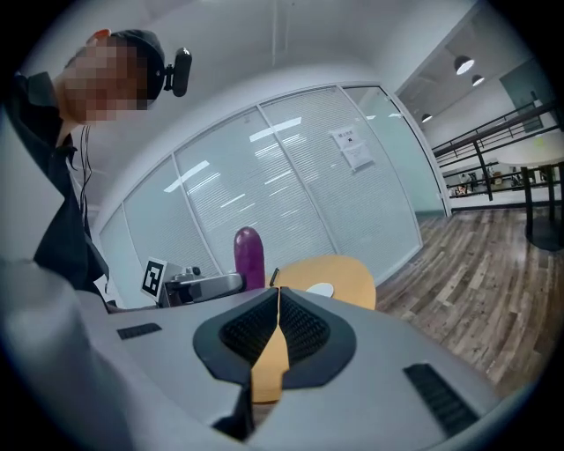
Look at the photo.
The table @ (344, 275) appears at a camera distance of 59.5 cm.
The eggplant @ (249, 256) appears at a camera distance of 18.4 cm.
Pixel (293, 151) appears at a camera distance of 120.0 cm.
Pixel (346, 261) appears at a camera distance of 70.6 cm.
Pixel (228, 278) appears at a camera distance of 16.3 cm.
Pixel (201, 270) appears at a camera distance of 118.0 cm.
